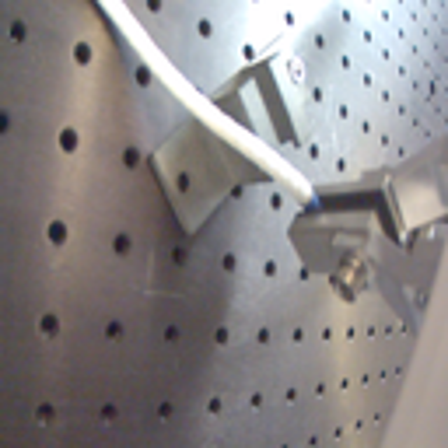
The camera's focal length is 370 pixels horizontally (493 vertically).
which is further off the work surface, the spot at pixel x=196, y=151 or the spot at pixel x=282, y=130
spot at pixel x=282, y=130
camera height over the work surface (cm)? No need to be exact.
13
